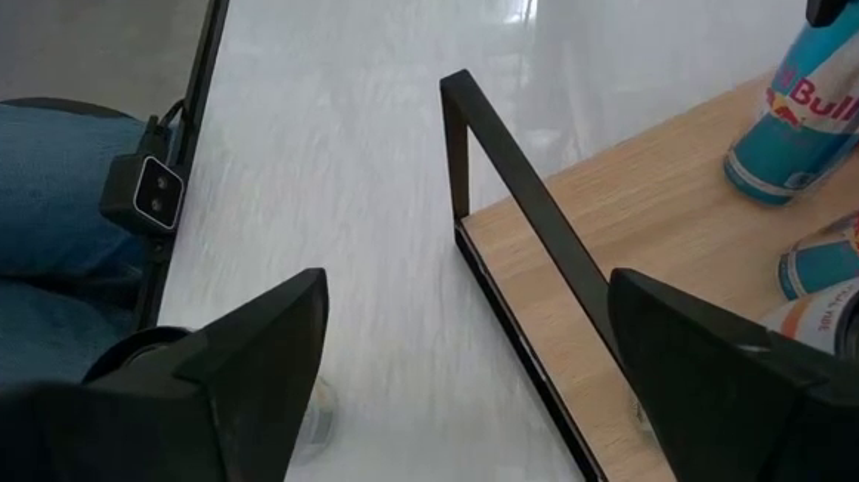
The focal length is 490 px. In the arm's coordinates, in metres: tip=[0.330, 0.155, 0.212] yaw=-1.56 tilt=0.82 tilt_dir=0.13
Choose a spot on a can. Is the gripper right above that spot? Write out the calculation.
Can: pixel (850, 250)
Where the gripper would land: (484, 396)
Offset right in the image ≈ 0.174 m
Offset up in the image ≈ 0.053 m
Image right, in the arm's axes = (cos(yaw), sin(yaw)) = (cos(-1.56), sin(-1.56)) = (0.011, -1.000)
Image up, in the arm's axes = (-sin(yaw), cos(yaw)) = (1.000, 0.011)
Move = offset right * image right + offset up * image up = 0.174 * (0.011, -1.000) + 0.053 * (1.000, 0.011) = (0.055, -0.173) m
Target = tip + move = (0.330, 0.155) + (0.055, -0.173) = (0.385, -0.018) m
Length of the move = sqrt(0.055^2 + (-0.173)^2) = 0.182 m
Lined up (within 0.02 m)? 0.182 >= 0.02, so no
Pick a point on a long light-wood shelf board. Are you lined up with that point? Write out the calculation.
Long light-wood shelf board: pixel (660, 216)
Where the gripper would land: (484, 396)
Offset right in the image ≈ 0.109 m
Offset up in the image ≈ 0.095 m
Image right, in the arm's axes = (cos(yaw), sin(yaw)) = (cos(-1.56), sin(-1.56)) = (0.011, -1.000)
Image up, in the arm's axes = (-sin(yaw), cos(yaw)) = (1.000, 0.011)
Move = offset right * image right + offset up * image up = 0.109 * (0.011, -1.000) + 0.095 * (1.000, 0.011) = (0.096, -0.108) m
Target = tip + move = (0.330, 0.155) + (0.096, -0.108) = (0.426, 0.047) m
Length of the move = sqrt(0.096^2 + (-0.108)^2) = 0.144 m
Lined up (within 0.02 m)? 0.144 >= 0.02, so no
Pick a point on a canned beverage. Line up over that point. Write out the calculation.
Canned beverage: pixel (837, 74)
Where the gripper would land: (484, 396)
Offset right in the image ≈ 0.165 m
Offset up in the image ≈ 0.120 m
Image right, in the arm's axes = (cos(yaw), sin(yaw)) = (cos(-1.56), sin(-1.56)) = (0.011, -1.000)
Image up, in the arm's axes = (-sin(yaw), cos(yaw)) = (1.000, 0.011)
Move = offset right * image right + offset up * image up = 0.165 * (0.011, -1.000) + 0.120 * (1.000, 0.011) = (0.122, -0.164) m
Target = tip + move = (0.330, 0.155) + (0.122, -0.164) = (0.452, -0.009) m
Length of the move = sqrt(0.122^2 + (-0.164)^2) = 0.204 m
Lined up before moving (within 0.02 m)? 0.204 >= 0.02, so no
